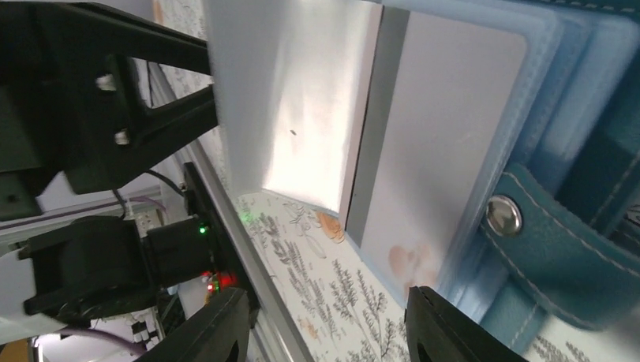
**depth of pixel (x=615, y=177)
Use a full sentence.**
Pixel (x=615, y=177) appears at a camera distance of 2.6 inches.

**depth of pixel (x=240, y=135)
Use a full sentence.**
Pixel (x=240, y=135) appears at a camera distance of 5.6 inches.

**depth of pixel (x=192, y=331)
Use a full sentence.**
Pixel (x=192, y=331) appears at a camera distance of 2.6 inches.

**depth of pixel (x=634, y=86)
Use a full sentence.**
Pixel (x=634, y=86) appears at a camera distance of 2.4 inches.

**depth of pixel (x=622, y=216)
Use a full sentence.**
Pixel (x=622, y=216) appears at a camera distance of 2.7 inches.

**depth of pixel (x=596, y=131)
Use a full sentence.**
Pixel (x=596, y=131) appears at a camera distance of 2.7 inches.

